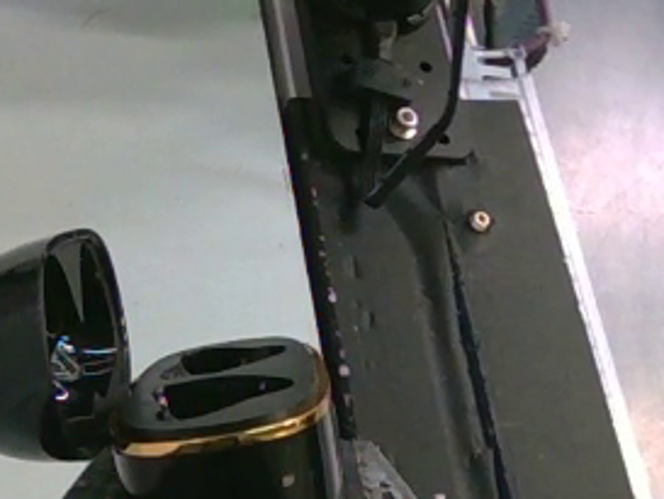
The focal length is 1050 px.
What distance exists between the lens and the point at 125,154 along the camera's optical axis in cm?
42.8

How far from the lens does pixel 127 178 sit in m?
0.422

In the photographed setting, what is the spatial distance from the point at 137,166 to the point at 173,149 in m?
0.019

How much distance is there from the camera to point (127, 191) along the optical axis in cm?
42.0

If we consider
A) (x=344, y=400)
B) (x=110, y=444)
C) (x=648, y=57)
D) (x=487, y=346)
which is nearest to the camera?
(x=110, y=444)

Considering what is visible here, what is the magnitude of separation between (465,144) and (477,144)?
1.1 centimetres

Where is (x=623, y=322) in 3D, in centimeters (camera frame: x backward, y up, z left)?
(-47.6, -3.3, -13.0)

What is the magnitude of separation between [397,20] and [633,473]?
226mm

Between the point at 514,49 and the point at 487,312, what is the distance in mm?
154

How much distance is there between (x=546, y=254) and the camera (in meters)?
0.476

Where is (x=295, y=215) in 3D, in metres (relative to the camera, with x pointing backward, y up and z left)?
(-0.449, 0.014, 0.016)

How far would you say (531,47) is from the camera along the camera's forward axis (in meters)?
0.538

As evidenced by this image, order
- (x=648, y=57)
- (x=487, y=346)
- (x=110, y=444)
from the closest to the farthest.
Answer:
(x=110, y=444)
(x=487, y=346)
(x=648, y=57)

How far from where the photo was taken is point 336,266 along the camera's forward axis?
1.430ft

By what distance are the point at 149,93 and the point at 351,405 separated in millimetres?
158

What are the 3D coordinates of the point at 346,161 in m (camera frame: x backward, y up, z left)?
(-0.464, 0.038, -0.005)

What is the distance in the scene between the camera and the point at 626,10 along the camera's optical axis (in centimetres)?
58.6

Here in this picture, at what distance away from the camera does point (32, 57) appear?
0.435 m

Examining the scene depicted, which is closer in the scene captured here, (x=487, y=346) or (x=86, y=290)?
(x=86, y=290)

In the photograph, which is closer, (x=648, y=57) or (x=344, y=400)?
(x=344, y=400)

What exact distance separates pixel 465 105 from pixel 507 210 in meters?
0.058

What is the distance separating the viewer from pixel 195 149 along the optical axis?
0.442 metres
